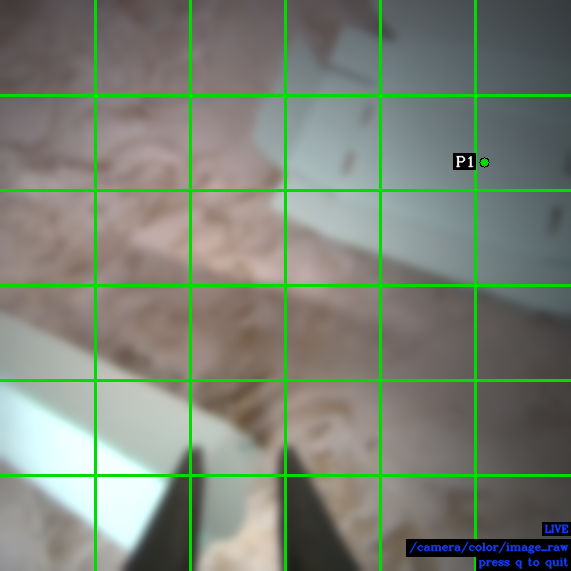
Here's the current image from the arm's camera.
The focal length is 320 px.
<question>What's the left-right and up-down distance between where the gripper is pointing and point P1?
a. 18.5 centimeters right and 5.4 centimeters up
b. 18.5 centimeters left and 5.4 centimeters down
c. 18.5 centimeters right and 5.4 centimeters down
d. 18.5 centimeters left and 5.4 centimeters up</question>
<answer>a.</answer>
